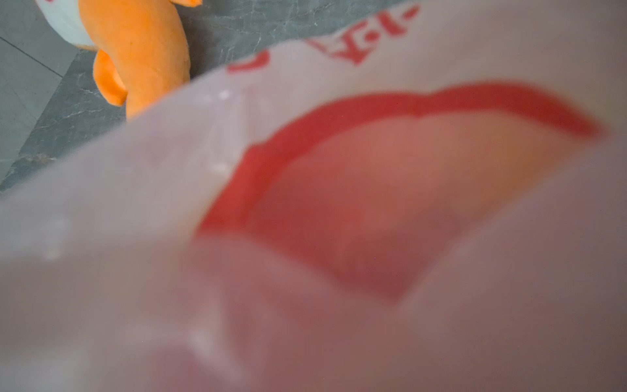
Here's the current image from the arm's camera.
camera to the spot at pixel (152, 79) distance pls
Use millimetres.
171
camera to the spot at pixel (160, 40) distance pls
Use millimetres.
171
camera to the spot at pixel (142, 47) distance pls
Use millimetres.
165
